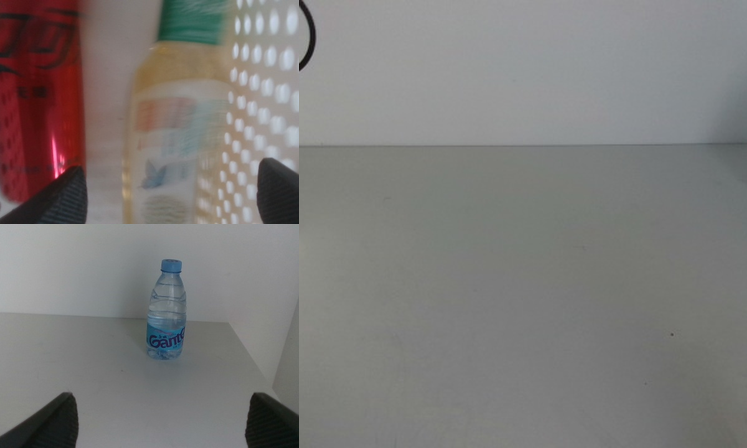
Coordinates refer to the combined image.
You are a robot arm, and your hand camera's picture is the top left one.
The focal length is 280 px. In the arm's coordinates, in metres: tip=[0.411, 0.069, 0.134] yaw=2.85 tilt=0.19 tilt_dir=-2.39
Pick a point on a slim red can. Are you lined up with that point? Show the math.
Slim red can: at (31, 99)
Spot straight below the gripper: (158, 126)
Gap right in the image: about -0.081 m
Gap up in the image: about 0.030 m
Image right, in the arm's axes = (cos(yaw), sin(yaw)) = (cos(2.85), sin(2.85)) = (-0.958, 0.287)
Image up, in the arm's axes = (-sin(yaw), cos(yaw)) = (-0.287, -0.958)
Move = gap right * image right + gap up * image up = -0.081 * (-0.958, 0.287) + 0.030 * (-0.287, -0.958) = (0.069, -0.052) m
New position = tip + move = (0.411, 0.069) + (0.069, -0.052) = (0.480, 0.017) m
Length of the move = sqrt(0.069^2 + (-0.052)^2) = 0.086 m
Lined up (within 0.02 m)? 0.086 >= 0.02, so no
